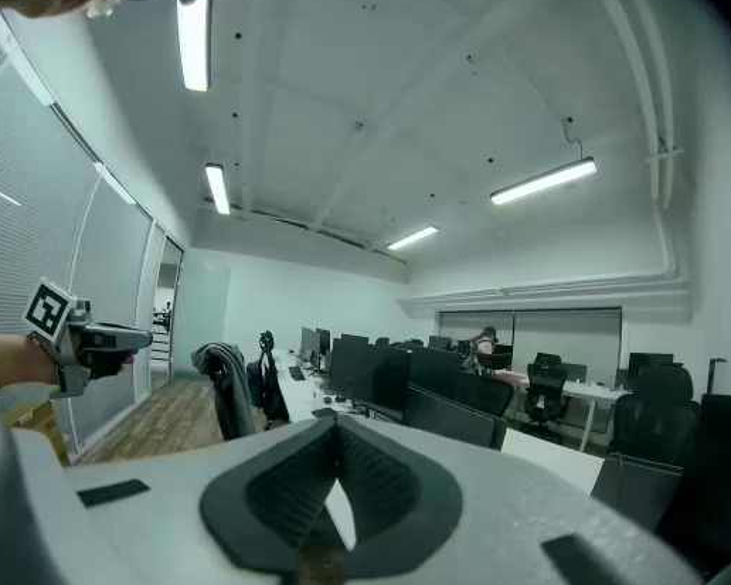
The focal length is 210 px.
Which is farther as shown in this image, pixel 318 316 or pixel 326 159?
pixel 318 316

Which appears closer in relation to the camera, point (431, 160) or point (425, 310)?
point (431, 160)

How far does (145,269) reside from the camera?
1.825m

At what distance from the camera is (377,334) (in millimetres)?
5033

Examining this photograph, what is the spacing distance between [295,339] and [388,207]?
3139 millimetres

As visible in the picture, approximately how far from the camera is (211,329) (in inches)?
130.54

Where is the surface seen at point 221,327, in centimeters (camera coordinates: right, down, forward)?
(-269.8, 63.9, 342.3)

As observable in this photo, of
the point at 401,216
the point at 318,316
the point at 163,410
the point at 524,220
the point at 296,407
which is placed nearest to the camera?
the point at 296,407

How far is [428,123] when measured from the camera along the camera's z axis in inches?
80.78

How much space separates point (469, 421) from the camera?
2.477 feet

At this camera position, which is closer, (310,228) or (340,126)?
(340,126)

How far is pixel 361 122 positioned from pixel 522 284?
2929mm

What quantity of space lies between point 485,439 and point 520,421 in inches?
129.02

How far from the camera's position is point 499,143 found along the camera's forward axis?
2068mm

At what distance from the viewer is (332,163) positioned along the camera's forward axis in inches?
113.40

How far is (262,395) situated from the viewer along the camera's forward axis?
174.7 cm

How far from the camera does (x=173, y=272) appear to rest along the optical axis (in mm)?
2952

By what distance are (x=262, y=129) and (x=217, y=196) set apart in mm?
1081

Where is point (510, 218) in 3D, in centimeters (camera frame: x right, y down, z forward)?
(248.4, -127.1, 329.4)

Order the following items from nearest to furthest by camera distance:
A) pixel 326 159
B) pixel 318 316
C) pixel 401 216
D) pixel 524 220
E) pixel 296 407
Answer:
pixel 296 407 → pixel 326 159 → pixel 524 220 → pixel 401 216 → pixel 318 316

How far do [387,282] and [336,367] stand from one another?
4220 mm

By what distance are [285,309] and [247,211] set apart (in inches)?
87.13

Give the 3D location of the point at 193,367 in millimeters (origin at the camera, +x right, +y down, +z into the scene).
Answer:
(-3150, 1356, 3013)
